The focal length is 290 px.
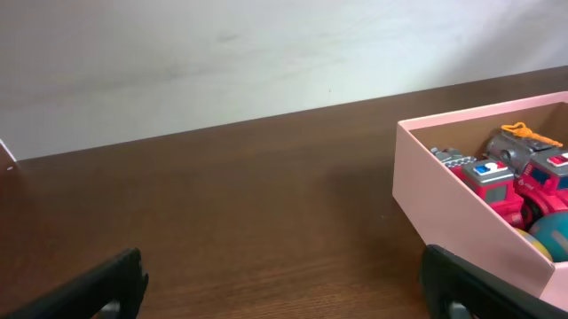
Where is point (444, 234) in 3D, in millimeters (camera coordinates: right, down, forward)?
(140, 65, 252)

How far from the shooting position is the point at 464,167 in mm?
258

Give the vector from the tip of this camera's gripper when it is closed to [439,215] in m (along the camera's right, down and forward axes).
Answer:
(0.137, 0.016, 0.158)

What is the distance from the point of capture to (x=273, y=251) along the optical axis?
315 millimetres

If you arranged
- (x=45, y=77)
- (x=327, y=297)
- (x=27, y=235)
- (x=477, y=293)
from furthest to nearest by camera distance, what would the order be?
(x=45, y=77) → (x=27, y=235) → (x=327, y=297) → (x=477, y=293)

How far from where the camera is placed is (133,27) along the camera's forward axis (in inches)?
20.49

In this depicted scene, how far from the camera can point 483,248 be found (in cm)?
20.1

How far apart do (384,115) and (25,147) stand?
0.76 meters

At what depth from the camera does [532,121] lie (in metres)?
0.32

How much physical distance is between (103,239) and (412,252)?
0.37 meters

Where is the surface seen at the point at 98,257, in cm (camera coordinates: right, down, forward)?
(-22.8, 11.8, 34.7)

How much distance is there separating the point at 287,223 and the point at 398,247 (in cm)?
12.6

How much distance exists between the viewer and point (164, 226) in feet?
1.24

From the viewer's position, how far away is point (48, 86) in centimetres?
56.2

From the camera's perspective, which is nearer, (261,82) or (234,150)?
(234,150)

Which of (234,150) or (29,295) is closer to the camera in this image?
(29,295)

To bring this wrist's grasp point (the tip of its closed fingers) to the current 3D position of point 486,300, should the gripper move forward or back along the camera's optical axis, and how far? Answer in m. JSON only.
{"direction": "back", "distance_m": 0.030}

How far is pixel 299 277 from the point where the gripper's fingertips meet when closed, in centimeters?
20.5

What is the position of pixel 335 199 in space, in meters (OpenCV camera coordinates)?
(0.065, 0.051, 0.371)

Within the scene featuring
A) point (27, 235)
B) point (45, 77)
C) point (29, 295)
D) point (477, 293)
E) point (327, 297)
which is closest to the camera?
point (477, 293)

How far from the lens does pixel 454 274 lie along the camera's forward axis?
3.01 inches

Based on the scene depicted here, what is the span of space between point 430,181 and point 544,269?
0.11 meters

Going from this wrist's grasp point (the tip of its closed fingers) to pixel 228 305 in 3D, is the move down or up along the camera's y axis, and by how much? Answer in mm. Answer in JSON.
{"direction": "down", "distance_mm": 102}

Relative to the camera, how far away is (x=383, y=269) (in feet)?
0.90

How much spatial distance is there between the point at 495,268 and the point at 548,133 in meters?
0.23

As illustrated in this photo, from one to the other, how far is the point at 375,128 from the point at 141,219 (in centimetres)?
40.5
